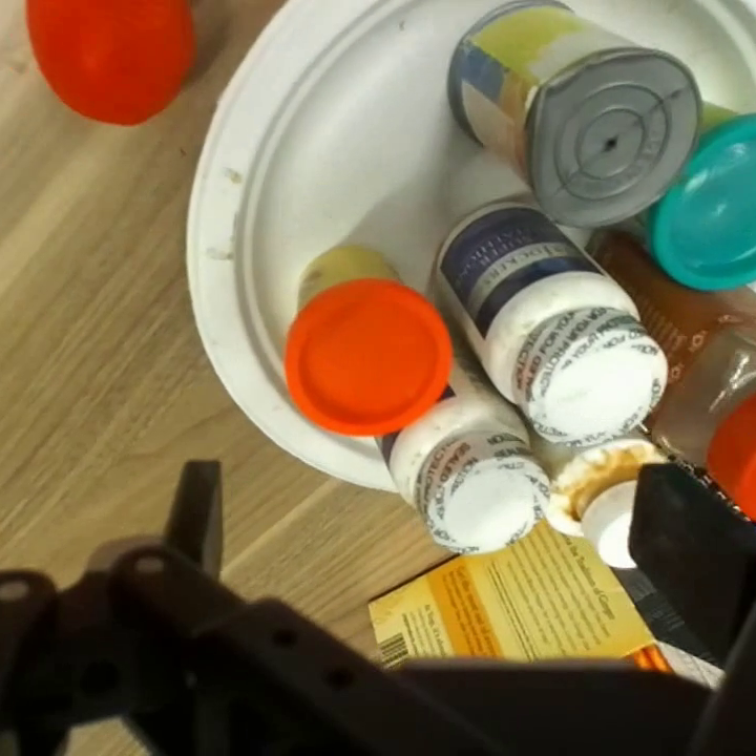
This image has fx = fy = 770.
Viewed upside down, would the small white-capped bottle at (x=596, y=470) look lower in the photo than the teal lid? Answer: no
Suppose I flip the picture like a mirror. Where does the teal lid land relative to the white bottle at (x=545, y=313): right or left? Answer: left
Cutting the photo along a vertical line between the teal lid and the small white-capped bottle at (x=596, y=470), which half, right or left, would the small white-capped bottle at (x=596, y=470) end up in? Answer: left
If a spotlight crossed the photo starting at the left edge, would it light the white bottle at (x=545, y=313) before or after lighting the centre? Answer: after
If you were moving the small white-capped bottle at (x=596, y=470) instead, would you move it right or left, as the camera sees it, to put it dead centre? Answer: left
